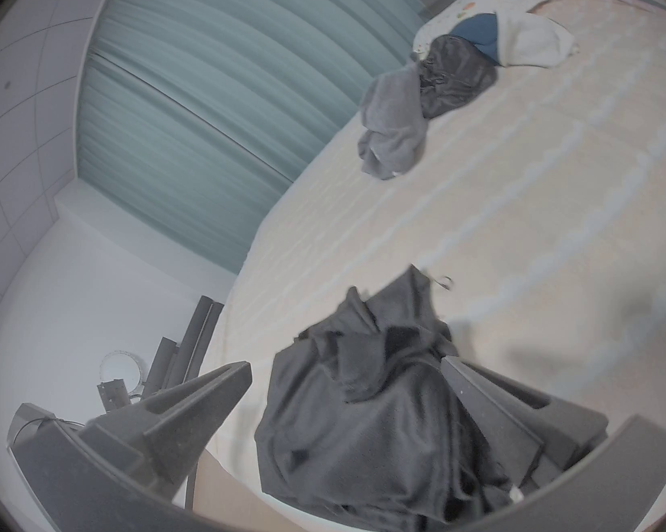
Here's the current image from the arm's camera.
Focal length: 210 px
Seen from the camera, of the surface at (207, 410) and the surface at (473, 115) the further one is the surface at (473, 115).
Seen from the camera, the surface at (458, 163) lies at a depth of 22.1 cm.
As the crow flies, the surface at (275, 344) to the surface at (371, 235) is 27.1 cm.
